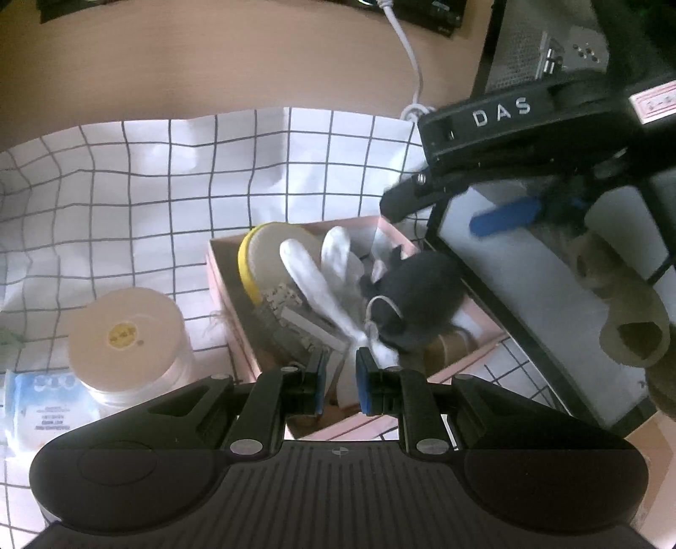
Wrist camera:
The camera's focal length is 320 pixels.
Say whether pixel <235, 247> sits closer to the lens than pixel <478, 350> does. No
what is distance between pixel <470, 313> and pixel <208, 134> About 30.1 centimetres
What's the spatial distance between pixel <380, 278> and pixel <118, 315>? About 20.3 centimetres
